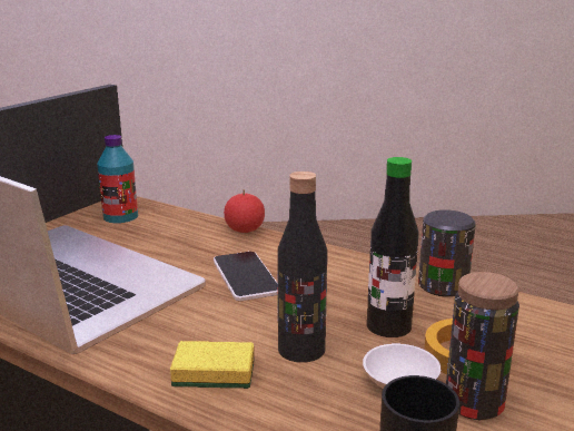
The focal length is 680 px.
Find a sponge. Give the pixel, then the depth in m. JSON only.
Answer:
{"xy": [213, 364], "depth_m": 0.781}

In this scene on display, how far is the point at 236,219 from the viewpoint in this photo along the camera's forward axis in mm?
1175

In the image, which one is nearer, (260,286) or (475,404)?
(475,404)

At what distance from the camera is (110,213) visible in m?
1.248

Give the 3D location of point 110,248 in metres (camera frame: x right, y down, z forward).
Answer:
(-0.291, 0.055, 1.117)

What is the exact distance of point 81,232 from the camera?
46.58 inches

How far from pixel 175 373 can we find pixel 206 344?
2.31 inches

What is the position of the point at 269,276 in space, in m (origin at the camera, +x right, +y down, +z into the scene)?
(-0.026, 0.093, 1.030)

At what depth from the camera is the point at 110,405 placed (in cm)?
78.5

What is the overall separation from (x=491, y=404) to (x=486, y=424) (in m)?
0.024

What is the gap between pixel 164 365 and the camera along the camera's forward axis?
0.825 m

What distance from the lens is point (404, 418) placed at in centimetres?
60.4

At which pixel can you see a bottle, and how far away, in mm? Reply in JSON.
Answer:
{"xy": [393, 256], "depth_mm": 842}

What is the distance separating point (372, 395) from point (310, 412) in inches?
3.01

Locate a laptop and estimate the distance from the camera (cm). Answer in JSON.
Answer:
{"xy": [15, 257], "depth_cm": 83.4}

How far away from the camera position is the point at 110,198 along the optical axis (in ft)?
4.057

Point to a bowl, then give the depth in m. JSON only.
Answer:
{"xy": [399, 363], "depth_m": 0.816}

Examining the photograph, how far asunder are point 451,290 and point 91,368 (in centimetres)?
50.5

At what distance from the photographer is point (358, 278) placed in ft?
3.416
